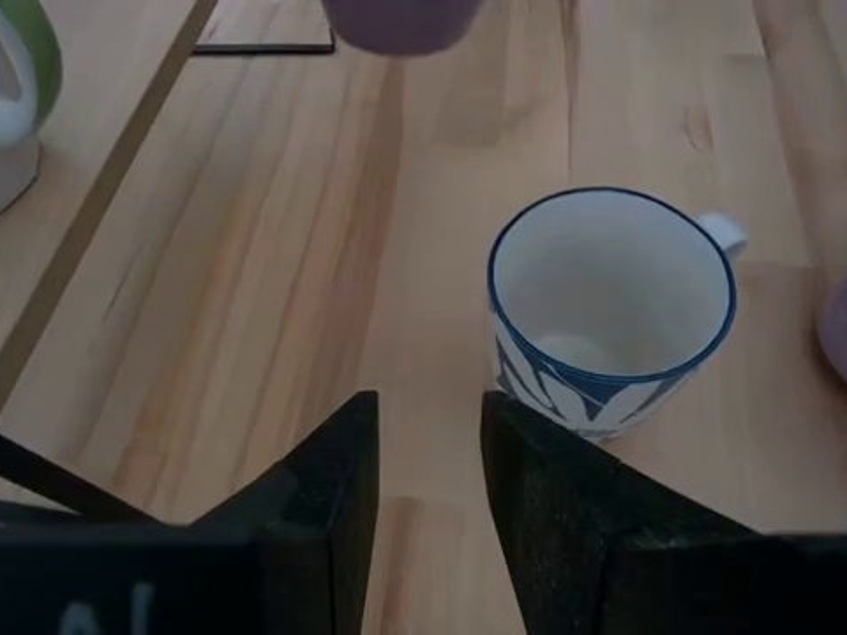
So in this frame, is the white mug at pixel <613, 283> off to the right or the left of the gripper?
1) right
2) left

1)

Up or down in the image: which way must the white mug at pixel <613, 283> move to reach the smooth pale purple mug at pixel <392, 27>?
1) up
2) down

1)

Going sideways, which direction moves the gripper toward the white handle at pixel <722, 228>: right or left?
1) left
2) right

2)

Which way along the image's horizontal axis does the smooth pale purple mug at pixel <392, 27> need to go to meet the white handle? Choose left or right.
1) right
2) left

1)

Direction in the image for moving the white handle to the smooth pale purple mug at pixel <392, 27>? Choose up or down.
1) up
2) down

1)

